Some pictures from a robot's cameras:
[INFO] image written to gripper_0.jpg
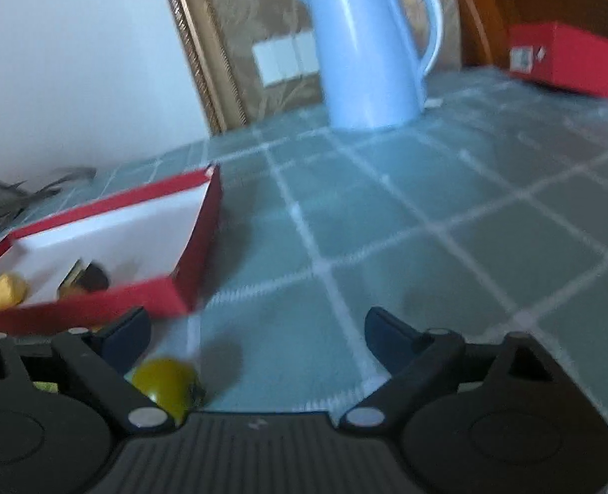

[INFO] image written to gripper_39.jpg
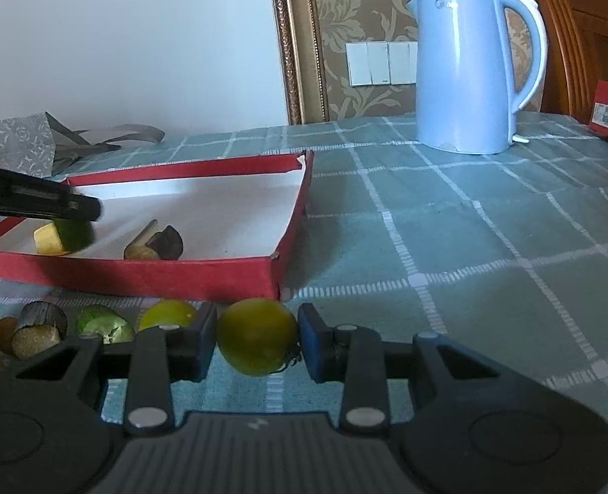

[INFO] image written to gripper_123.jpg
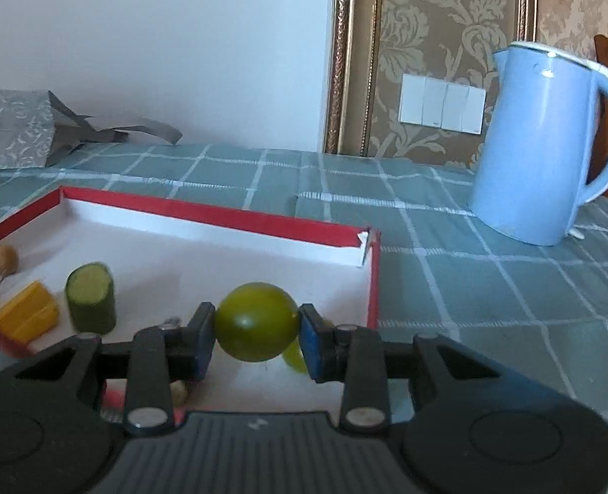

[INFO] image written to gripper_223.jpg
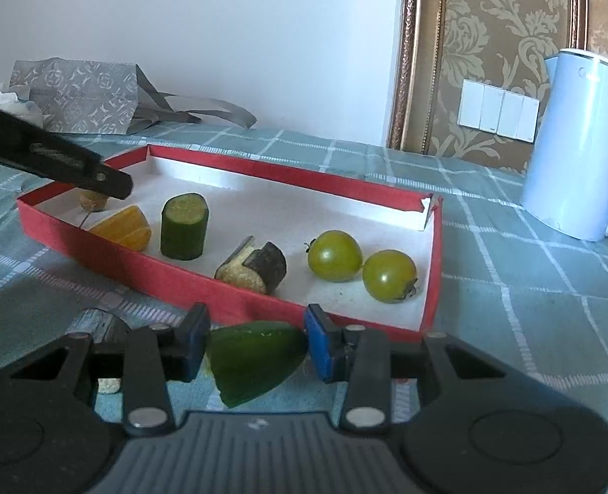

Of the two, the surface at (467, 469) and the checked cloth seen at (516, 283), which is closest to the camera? the surface at (467, 469)
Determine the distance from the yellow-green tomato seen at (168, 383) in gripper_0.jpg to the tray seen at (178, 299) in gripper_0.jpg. approximately 8.0 centimeters
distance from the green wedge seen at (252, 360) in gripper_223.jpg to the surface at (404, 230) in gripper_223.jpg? approximately 24.4 centimeters
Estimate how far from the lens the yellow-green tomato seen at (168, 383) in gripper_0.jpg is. approximately 15.4 centimeters
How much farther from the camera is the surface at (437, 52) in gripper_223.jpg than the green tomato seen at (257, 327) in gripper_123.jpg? 45.6 centimeters
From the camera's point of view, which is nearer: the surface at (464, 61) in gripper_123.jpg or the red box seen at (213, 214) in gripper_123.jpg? the red box seen at (213, 214) in gripper_123.jpg
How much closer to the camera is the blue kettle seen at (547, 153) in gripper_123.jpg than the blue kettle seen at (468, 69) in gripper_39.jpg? 5.7 centimeters
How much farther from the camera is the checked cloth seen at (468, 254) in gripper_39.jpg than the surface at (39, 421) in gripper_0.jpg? 21.3 centimeters
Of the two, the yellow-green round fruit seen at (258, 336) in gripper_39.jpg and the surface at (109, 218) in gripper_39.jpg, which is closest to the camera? the yellow-green round fruit seen at (258, 336) in gripper_39.jpg
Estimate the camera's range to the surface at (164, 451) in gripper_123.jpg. approximately 4.8 centimeters
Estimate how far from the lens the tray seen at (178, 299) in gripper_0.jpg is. approximately 22.6 centimeters
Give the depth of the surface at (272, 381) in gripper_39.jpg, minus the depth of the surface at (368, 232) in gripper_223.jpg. -14.3 centimeters
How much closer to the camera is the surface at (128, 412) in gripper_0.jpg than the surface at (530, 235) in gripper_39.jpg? 21.4 centimeters
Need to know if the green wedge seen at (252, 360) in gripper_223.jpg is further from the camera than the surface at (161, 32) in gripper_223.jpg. no
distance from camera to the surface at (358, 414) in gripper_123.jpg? approximately 6.2 centimeters
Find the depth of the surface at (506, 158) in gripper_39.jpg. approximately 43.1 centimeters
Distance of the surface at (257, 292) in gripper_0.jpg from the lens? approximately 24.7 centimeters
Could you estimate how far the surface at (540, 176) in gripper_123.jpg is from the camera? approximately 37.1 centimeters
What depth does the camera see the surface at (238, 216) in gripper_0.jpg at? approximately 34.9 centimeters
